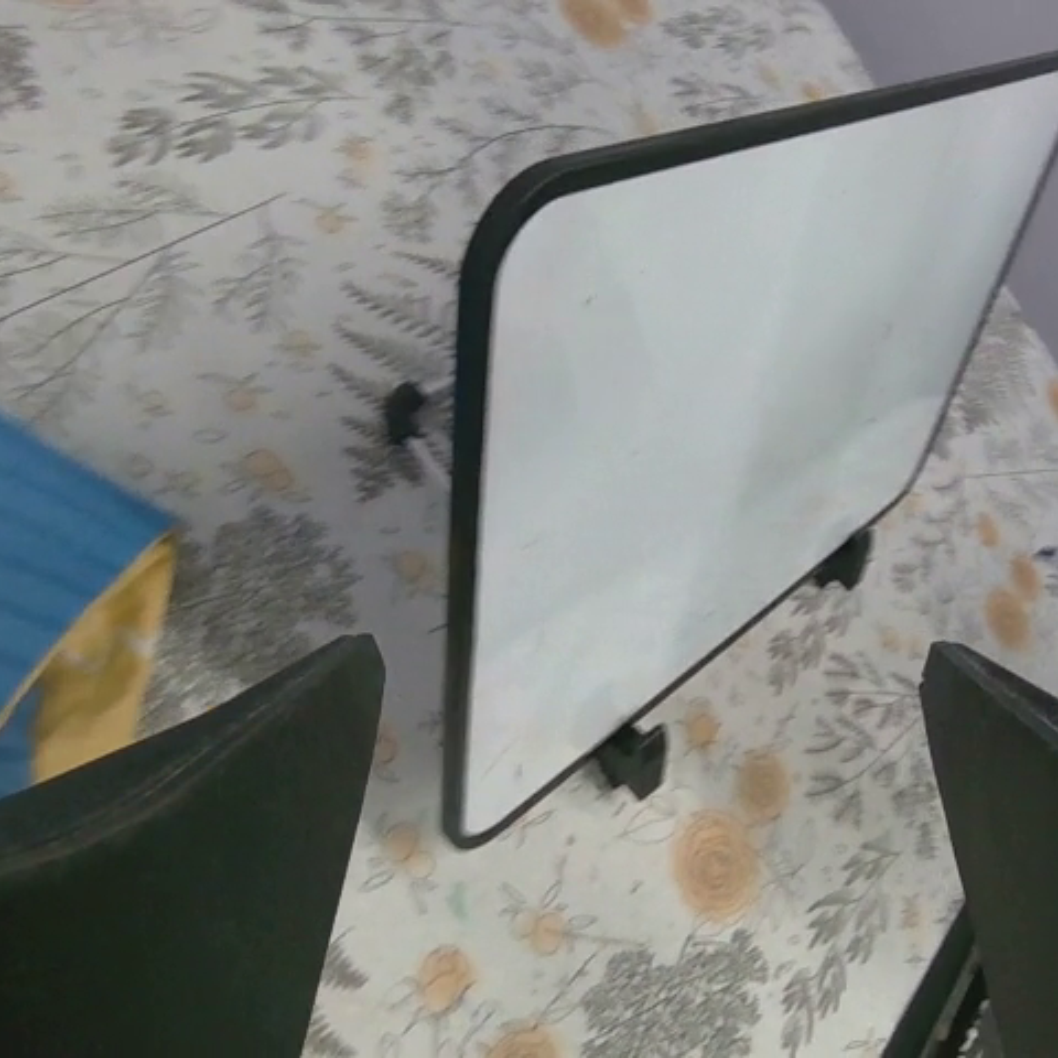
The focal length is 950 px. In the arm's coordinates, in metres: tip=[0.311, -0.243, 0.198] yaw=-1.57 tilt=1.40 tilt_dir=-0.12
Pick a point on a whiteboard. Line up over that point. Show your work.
Whiteboard: at (732, 276)
Where the gripper would land: (312, 838)
Offset right in the image ≈ 0.032 m
Offset up in the image ≈ 0.110 m
Image right, in the arm's axes = (cos(yaw), sin(yaw)) = (cos(-1.57), sin(-1.57)) = (0.001, -1.000)
Image up, in the arm's axes = (-sin(yaw), cos(yaw)) = (1.000, 0.001)
Move = offset right × image right + offset up × image up = 0.032 × (0.001, -1.000) + 0.110 × (1.000, 0.001) = (0.110, -0.032) m
Goal = tip + move = (0.311, -0.243) + (0.110, -0.032) = (0.421, -0.275) m
Distance to move = √(0.110² + (-0.032)²) = 0.115 m
Already lined up (within 0.02 m)? 0.115 ≥ 0.02, so no
